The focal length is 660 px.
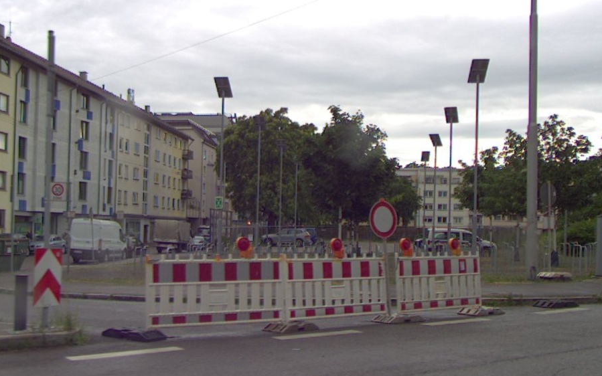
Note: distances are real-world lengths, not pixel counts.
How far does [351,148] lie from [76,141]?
42161 millimetres

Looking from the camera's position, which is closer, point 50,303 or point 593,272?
point 50,303

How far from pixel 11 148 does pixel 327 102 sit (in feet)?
111

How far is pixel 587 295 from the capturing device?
14.8m

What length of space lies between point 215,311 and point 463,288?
5221 mm

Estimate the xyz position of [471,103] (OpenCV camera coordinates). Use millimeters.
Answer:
(5333, -2575, 22257)

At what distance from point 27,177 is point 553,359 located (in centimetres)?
4927

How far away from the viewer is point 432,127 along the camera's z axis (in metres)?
37.1

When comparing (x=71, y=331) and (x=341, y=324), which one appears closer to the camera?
(x=71, y=331)

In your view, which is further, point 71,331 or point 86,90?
point 86,90

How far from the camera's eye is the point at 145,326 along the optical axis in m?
8.77

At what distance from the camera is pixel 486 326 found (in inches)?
401

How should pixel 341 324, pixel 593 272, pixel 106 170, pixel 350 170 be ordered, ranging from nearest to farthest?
pixel 341 324
pixel 593 272
pixel 350 170
pixel 106 170

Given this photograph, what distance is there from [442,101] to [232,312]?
22060 mm

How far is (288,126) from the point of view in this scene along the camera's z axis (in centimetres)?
7730

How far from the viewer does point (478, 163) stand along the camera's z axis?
1534 inches

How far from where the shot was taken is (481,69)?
22578mm

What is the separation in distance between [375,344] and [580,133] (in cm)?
2316

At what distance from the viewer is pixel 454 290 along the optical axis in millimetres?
12367

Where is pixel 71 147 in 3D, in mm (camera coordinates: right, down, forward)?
(-19972, -3436, 55429)

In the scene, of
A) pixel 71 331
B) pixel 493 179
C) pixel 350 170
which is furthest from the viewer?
pixel 493 179

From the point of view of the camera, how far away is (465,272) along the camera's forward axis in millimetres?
12559

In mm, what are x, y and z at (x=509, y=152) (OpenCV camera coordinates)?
(10506, -1733, 35958)
